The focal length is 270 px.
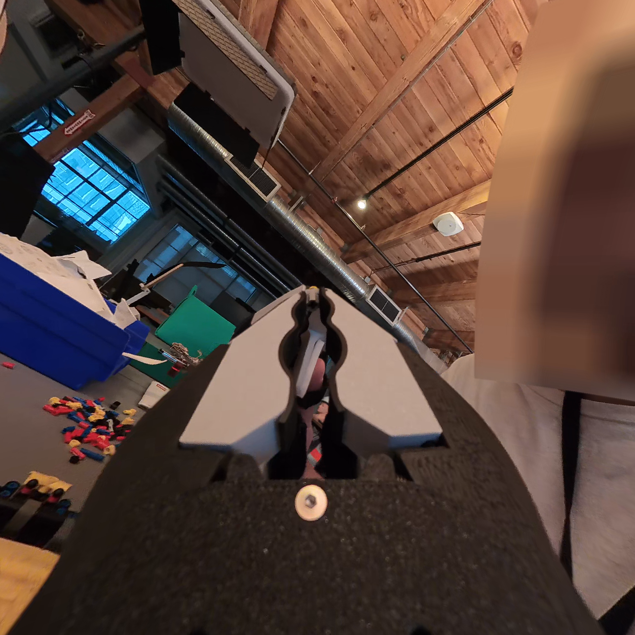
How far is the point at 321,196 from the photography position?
4.043 meters

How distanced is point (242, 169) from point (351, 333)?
3895 millimetres

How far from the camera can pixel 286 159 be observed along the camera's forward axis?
3.839 meters

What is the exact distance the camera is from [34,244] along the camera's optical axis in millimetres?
4109

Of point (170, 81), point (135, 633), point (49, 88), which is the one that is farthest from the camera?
point (170, 81)

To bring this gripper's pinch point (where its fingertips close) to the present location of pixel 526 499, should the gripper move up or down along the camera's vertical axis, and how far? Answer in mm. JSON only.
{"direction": "down", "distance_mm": 51}

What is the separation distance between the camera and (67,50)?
3.831m

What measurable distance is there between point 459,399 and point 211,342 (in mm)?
1406

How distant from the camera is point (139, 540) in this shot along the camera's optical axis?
0.045 m

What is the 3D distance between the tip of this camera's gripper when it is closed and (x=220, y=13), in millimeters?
704

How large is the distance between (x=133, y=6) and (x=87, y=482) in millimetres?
5180

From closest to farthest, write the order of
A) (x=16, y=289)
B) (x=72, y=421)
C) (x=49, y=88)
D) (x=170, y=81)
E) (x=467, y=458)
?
(x=467, y=458) → (x=72, y=421) → (x=16, y=289) → (x=49, y=88) → (x=170, y=81)

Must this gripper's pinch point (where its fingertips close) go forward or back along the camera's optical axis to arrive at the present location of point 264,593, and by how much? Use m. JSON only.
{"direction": "back", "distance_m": 0.113}

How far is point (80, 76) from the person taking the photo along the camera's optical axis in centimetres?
51.2

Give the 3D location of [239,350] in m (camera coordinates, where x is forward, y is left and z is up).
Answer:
(0.092, 0.027, -0.011)

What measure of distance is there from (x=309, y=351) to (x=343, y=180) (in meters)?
3.839

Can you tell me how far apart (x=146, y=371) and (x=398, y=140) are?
3.075 metres

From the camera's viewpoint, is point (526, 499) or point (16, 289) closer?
point (526, 499)

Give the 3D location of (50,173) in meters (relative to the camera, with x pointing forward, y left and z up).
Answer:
(1.190, 1.193, 0.643)

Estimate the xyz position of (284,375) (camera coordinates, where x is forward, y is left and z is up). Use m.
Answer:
(0.082, 0.010, -0.018)

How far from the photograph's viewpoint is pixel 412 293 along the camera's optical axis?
14.914 ft

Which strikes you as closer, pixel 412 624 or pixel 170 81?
pixel 412 624

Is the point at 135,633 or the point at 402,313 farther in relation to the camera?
the point at 402,313

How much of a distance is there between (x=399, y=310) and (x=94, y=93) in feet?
19.746

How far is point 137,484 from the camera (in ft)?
0.183

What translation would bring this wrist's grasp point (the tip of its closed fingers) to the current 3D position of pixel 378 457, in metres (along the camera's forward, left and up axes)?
(-0.093, -0.014, -0.046)

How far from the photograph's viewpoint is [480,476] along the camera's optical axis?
0.058 meters
